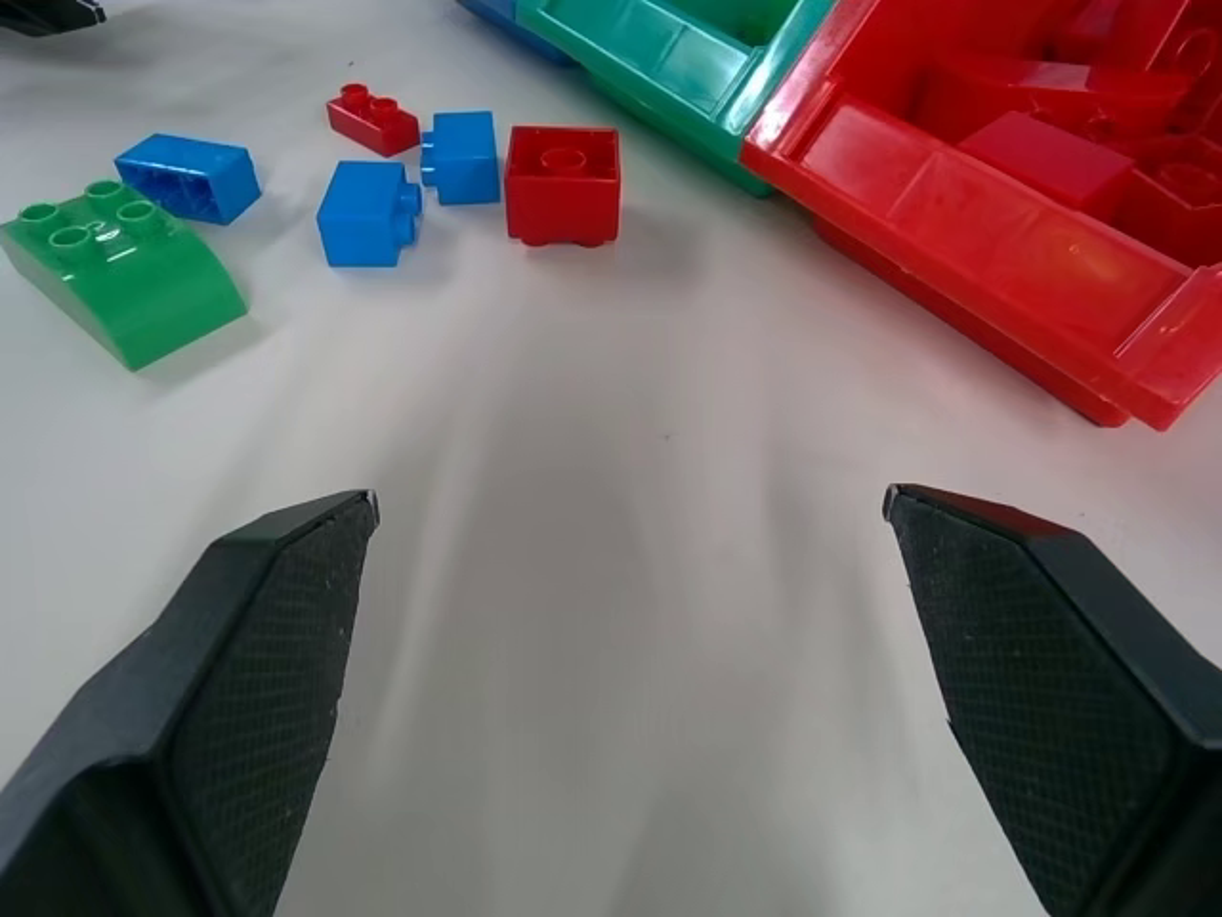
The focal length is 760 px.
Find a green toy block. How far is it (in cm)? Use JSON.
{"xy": [107, 256], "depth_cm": 18.1}
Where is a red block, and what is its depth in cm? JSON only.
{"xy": [562, 172], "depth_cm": 22.0}
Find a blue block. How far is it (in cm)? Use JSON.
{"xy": [201, 180], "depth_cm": 21.8}
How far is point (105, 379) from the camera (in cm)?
19.5
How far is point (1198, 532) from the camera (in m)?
0.165
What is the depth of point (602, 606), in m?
0.151
